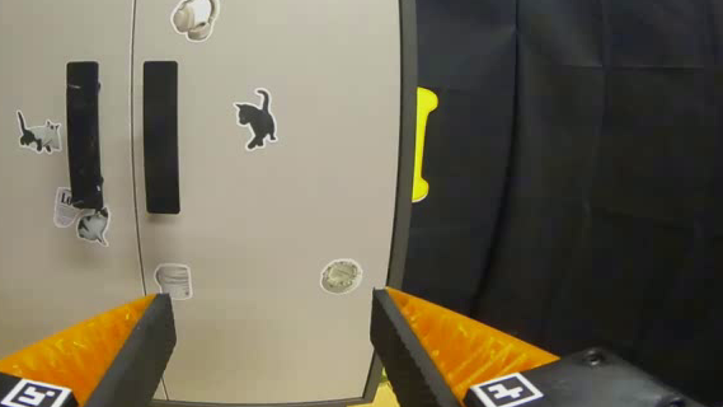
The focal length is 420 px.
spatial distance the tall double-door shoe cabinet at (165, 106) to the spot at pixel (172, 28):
8.6 centimetres.
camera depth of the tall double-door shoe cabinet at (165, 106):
29.4 centimetres.
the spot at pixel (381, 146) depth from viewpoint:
38.5 centimetres.
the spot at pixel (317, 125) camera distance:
36.3 centimetres.
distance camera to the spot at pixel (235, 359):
43.8 centimetres.
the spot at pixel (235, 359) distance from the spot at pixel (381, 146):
32.1 centimetres.
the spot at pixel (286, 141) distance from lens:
36.1 centimetres.
